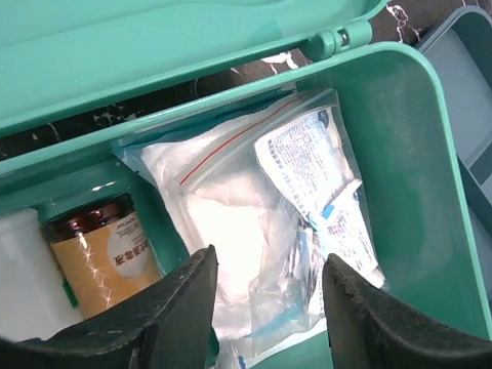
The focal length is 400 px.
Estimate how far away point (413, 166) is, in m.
0.173
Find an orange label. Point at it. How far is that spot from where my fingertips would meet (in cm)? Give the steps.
Where the fingertips would meet: at (267, 259), depth ≈ 14.9 cm
Orange label: at (108, 263), depth ≈ 19.0 cm
Forward = object depth − fingertip depth = 19.0 − 14.9 = 4.1 cm
Right of the fingertips ≈ -7.6 cm
Down from the fingertips ≈ 0.8 cm
Distance = √(forward² + right² + down²) = √(4.1² + (-7.6)² + 0.8²) = 8.7 cm
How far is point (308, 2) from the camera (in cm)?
14.8
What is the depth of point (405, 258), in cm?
20.6
